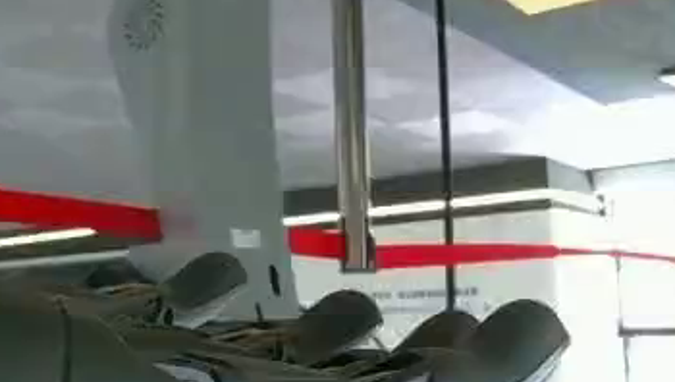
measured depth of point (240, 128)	1.3 metres.
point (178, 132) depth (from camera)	1.2 metres.
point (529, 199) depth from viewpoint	5.4 metres.
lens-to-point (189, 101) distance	1.2 metres.
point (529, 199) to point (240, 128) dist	4.3 metres.
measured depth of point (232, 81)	1.3 metres.
